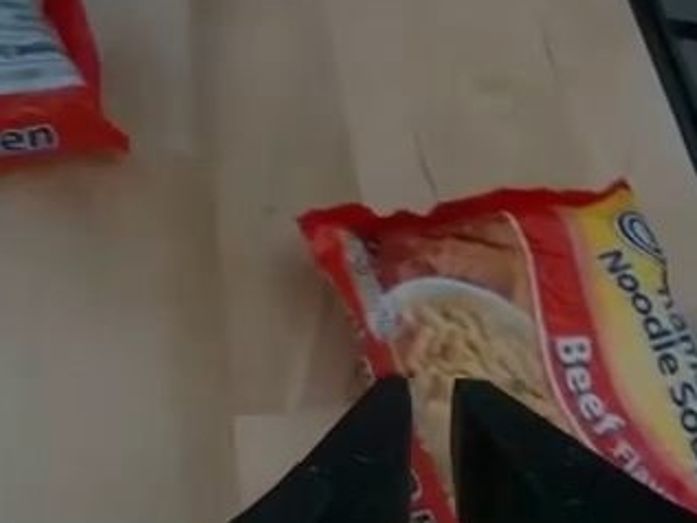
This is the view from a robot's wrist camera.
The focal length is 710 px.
**Question:** i need the depth for point (689,258)
Use millimeters.
**Answer:** 263 millimetres

**Question:** How far back from the lens is point (383,363)? Use millimeters.
**Answer:** 175 millimetres

**Question:** Measure point (324,97) to point (97,416), straight line. Use millimeters.
**Answer:** 127 millimetres

**Question:** how far behind point (394,321), depth-wise, is point (361,143)? Use millimeters.
**Answer:** 62 millimetres

**Question:** Compute the depth of point (324,97) in camera coordinates. Use millimeters.
**Answer:** 242 millimetres

**Question:** does the camera sit more than 360 millimetres from point (436,277)
**Answer:** no

**Question:** Q: distance between point (383,363) and point (436,277)? Use millimeters.
**Answer:** 27 millimetres

**Question:** Need depth of point (97,416) from the camera. Use millimeters.
**Answer:** 173 millimetres

